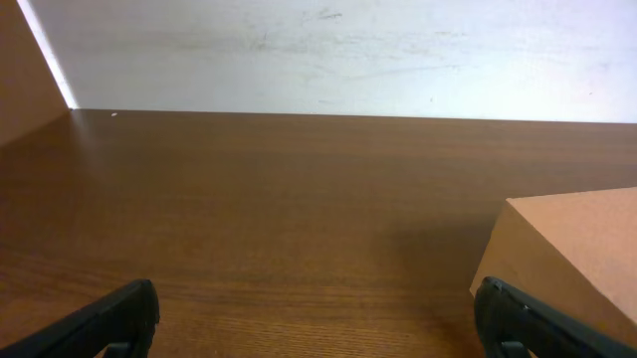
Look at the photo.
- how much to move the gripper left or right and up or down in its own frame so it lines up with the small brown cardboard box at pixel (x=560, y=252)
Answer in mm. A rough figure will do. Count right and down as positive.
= (138, 45)
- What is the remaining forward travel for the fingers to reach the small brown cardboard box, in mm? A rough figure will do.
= 76
